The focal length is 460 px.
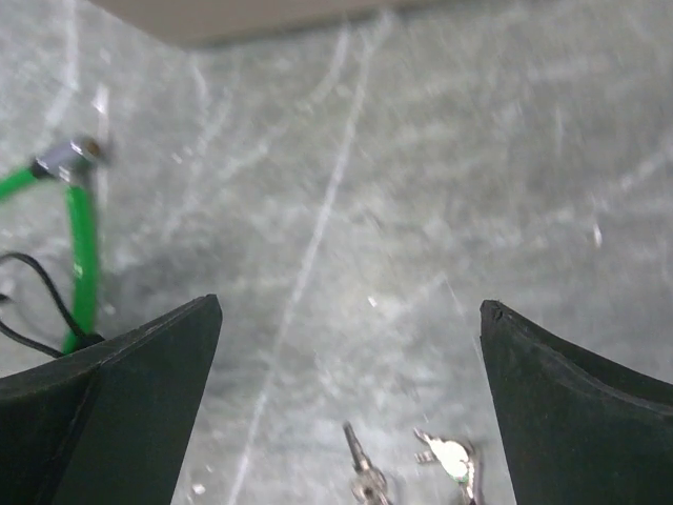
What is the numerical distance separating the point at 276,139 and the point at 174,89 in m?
0.098

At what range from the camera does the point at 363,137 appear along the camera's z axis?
11.33 inches

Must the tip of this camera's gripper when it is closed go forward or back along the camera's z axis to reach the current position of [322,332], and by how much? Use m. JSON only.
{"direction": "forward", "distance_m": 0.136}

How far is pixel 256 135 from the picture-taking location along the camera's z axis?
316mm

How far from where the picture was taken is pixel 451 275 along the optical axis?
0.854ft

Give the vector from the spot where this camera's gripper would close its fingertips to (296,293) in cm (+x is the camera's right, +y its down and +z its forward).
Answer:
(-2.9, 0.8, 14.5)

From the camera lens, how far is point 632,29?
0.238 metres

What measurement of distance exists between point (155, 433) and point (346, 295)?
181 millimetres

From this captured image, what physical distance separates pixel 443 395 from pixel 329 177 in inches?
5.87

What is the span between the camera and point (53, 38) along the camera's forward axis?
1.297ft

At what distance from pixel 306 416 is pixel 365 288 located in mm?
87

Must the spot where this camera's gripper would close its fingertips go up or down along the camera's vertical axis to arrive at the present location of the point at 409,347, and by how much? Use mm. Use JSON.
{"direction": "down", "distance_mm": 38}

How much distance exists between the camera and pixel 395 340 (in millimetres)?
268

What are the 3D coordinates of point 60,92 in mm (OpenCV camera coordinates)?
(-227, -132, 387)

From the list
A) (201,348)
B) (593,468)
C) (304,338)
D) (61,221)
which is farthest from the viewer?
(61,221)

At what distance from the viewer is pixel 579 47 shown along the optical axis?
246 millimetres

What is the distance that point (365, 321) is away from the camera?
0.905 ft

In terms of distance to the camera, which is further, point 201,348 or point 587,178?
point 587,178

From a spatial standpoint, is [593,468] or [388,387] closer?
[593,468]

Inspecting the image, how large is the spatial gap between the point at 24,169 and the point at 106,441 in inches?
14.73

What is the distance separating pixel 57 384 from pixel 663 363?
25.6cm

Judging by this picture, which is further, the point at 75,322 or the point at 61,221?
the point at 61,221

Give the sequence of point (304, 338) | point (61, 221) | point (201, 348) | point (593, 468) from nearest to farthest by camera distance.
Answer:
point (593, 468), point (201, 348), point (304, 338), point (61, 221)

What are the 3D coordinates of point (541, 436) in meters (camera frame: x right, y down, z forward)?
(0.043, 0.039, 0.093)

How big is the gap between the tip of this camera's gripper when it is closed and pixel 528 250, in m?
0.143

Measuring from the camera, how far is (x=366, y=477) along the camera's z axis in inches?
10.49

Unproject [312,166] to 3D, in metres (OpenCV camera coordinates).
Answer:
(-0.015, -0.056, 0.298)
